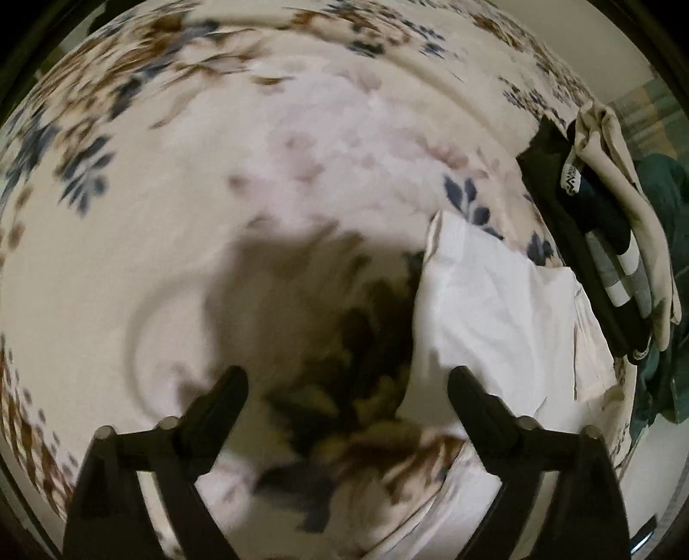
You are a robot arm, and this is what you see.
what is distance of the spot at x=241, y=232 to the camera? About 4.2 in.
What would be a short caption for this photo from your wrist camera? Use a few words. Folded clothes on floral bedding
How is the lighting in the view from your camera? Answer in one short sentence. The light is somewhat dim and casts a soft shadow of the gripper.
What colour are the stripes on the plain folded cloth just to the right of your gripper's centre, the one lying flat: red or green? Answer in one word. Neither
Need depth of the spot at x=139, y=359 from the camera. That's 3.3 in.
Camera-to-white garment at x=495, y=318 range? It's roughly 4.9 in from the lens.
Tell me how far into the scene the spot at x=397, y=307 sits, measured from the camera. I'd say 4.8 in.
